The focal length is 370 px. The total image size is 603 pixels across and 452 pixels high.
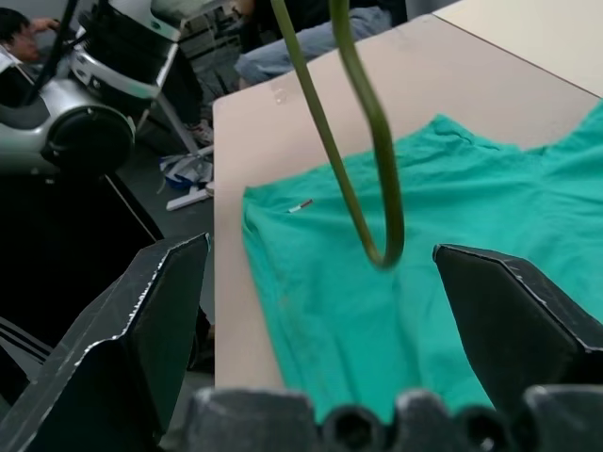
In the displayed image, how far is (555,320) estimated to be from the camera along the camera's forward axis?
61mm

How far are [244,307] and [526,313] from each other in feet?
0.85

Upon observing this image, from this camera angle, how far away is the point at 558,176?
278 mm

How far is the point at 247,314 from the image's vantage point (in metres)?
0.30

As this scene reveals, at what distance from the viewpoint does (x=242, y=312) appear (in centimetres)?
30.3

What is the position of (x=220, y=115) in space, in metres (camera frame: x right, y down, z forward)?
(-0.126, -0.180, 0.605)

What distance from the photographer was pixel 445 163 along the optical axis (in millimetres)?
339

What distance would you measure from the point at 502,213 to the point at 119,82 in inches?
12.08

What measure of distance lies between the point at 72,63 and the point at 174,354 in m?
0.30

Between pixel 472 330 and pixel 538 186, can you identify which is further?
pixel 538 186

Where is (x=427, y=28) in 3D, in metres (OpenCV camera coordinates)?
(0.195, -0.299, 0.559)

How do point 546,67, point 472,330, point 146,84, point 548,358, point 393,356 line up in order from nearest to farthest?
point 548,358
point 472,330
point 393,356
point 146,84
point 546,67

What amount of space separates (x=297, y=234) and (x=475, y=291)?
249mm

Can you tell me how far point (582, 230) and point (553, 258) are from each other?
0.03m

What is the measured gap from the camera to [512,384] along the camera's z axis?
0.07 m

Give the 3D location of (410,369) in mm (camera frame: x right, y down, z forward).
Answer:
(66, 85, 219)

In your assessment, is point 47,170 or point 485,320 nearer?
point 485,320

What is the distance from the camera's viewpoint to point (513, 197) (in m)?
0.28

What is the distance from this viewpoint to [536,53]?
0.41m

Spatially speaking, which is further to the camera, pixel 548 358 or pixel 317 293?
pixel 317 293

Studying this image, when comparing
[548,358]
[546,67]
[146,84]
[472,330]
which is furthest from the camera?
[546,67]

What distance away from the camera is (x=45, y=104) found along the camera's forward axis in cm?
28.1
